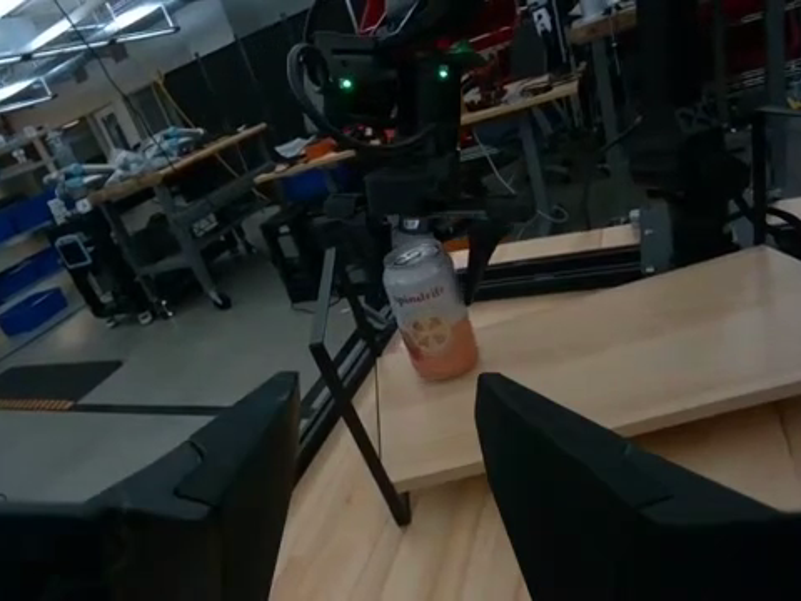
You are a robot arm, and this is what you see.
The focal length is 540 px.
Query: gripper pushed 20 inches where it points... still short of the pale peach can? (yes/no)
Result: No.
